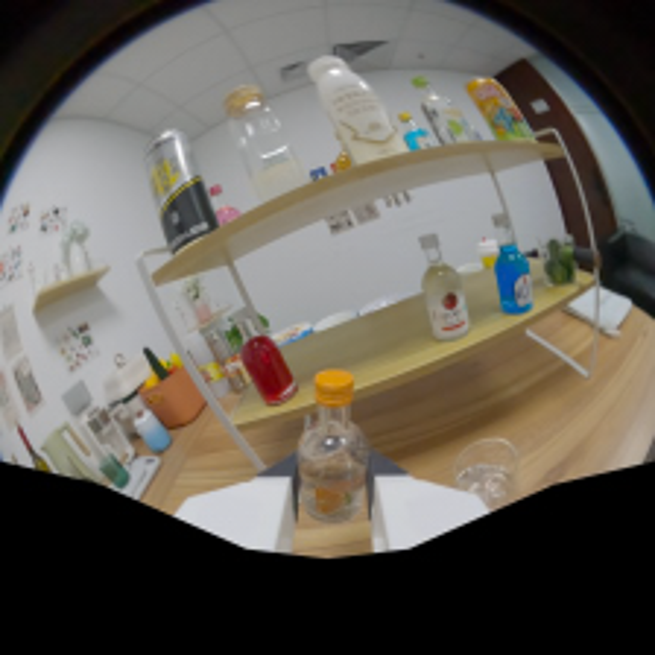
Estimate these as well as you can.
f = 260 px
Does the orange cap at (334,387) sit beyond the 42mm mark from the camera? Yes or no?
Yes
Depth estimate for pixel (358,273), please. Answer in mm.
2004mm
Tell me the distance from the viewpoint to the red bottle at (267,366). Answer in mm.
233mm
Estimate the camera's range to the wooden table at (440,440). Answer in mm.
301mm
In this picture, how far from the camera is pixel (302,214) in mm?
233mm
